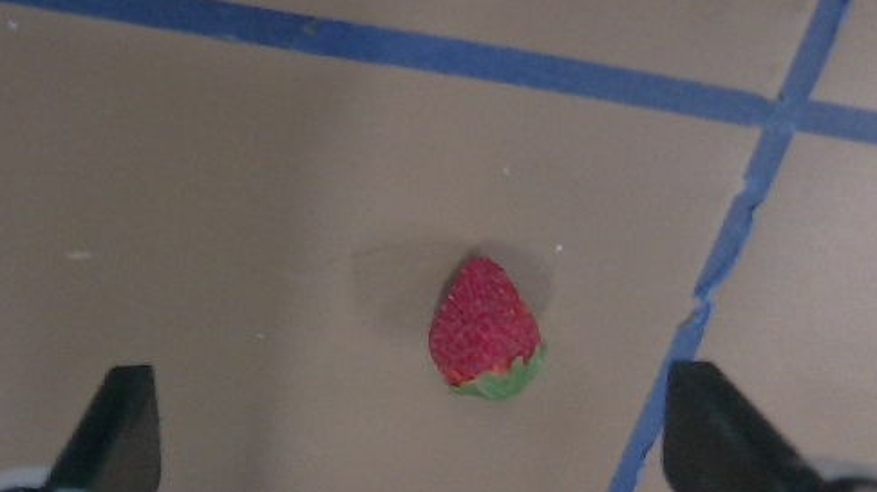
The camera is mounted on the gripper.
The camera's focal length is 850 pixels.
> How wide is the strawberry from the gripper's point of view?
3.0 centimeters
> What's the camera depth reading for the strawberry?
23.2 centimeters
